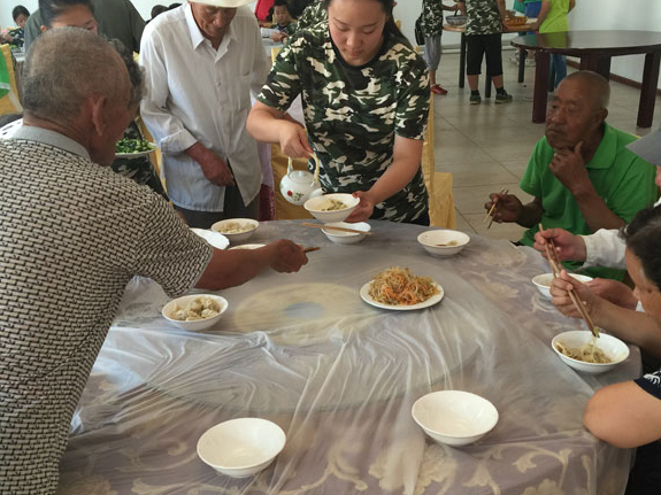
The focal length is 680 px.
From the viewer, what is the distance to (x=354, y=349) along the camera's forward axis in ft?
4.85

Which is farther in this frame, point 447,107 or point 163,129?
point 447,107

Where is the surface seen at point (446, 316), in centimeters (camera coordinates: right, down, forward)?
(27, 16, 161)

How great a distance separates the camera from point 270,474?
3.75 feet

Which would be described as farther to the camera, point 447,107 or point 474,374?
point 447,107

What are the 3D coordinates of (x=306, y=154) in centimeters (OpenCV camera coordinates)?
(-7, -28, 205)

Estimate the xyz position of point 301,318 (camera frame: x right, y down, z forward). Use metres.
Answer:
(-0.07, 0.17, 1.63)

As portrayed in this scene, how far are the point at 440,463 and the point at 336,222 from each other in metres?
1.00

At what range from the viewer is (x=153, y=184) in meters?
2.49

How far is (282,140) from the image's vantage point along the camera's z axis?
205 cm

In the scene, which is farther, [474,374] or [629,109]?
[629,109]

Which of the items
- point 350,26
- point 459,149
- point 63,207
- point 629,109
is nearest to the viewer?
point 63,207

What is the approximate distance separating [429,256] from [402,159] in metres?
0.33

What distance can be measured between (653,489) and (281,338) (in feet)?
2.91

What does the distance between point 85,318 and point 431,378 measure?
68 centimetres

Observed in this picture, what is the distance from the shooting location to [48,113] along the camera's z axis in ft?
3.77

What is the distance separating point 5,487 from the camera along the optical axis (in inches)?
42.2

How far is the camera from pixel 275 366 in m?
1.43

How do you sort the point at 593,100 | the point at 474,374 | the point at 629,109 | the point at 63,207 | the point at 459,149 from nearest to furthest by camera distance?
the point at 63,207
the point at 474,374
the point at 593,100
the point at 459,149
the point at 629,109

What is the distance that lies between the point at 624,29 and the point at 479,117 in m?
2.92

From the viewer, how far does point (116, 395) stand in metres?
1.37

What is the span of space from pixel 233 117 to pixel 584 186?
1352 millimetres

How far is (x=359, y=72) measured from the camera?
2.11 m
